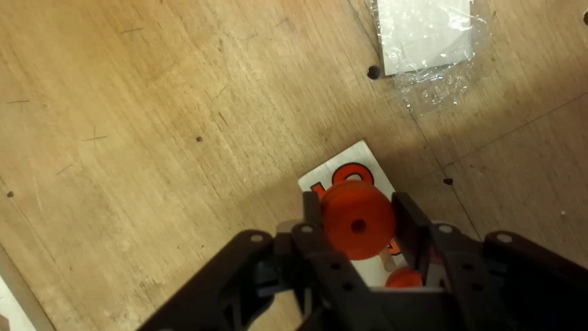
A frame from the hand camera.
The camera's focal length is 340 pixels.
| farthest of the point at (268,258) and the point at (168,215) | point at (168,215) |
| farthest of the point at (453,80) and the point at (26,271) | point at (26,271) |
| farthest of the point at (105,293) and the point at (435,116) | point at (105,293) |
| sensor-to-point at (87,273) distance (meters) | 0.28 |
